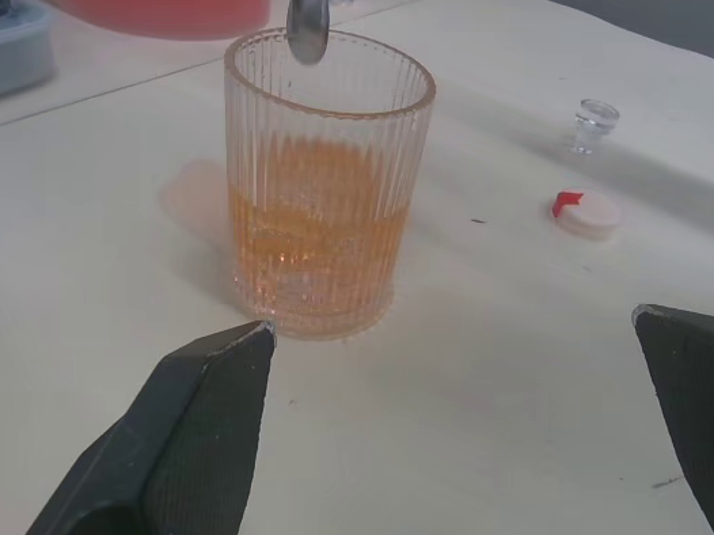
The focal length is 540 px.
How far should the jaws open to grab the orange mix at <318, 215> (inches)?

2.5 inches

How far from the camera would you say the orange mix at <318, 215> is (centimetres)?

17.7 centimetres

